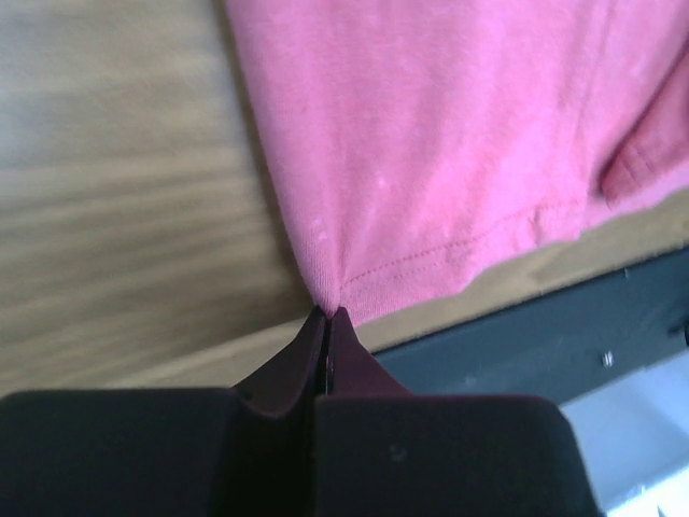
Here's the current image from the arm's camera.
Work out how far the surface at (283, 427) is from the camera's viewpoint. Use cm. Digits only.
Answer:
4.5
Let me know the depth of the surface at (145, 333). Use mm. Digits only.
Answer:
130
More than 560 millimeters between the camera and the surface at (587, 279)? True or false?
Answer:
False.
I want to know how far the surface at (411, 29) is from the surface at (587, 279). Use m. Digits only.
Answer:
0.175
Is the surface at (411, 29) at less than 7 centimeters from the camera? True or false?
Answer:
False.
